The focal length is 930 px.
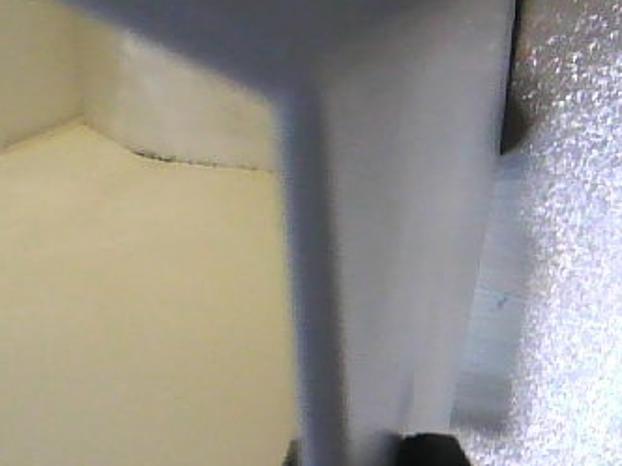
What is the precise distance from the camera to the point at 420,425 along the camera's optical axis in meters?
0.09

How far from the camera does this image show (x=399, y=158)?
0.284 feet

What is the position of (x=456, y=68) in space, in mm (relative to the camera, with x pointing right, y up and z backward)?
(19, 21, -120)

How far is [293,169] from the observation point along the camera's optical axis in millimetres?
59

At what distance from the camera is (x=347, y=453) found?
3.02 inches

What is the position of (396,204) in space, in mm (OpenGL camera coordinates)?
(8, 3, -87)

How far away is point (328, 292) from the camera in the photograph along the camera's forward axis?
0.211ft

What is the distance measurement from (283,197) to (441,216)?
0.07 m

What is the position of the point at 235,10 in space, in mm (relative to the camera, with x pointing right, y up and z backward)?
(-5, 16, -66)

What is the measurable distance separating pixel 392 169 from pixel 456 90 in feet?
0.15

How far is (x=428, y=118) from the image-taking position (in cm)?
10.0

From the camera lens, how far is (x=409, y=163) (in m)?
0.09

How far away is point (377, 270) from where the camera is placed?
80 millimetres

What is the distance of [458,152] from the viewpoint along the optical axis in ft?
0.46
